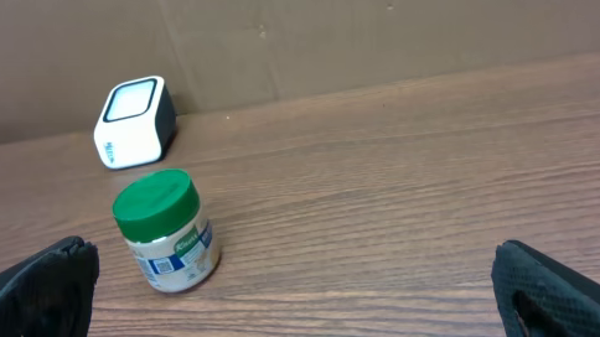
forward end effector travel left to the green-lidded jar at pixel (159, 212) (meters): 0.171
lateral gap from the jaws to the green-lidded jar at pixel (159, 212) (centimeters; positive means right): -10.9
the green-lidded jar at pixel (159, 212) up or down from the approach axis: down
